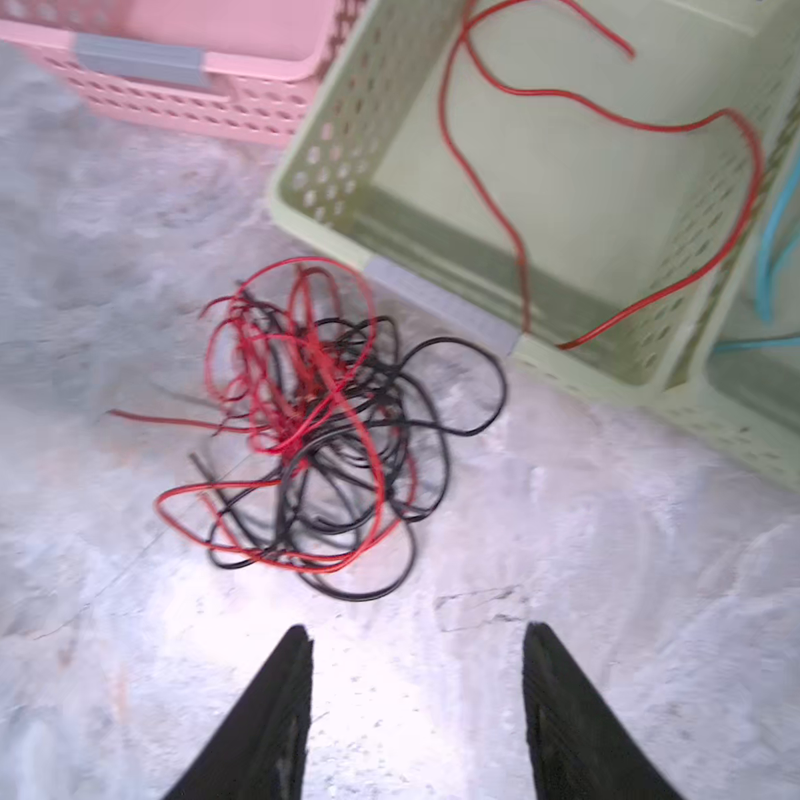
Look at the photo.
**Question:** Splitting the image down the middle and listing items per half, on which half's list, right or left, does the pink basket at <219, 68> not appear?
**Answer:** Right.

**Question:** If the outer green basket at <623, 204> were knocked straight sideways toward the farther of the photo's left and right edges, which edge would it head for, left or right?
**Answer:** Left.

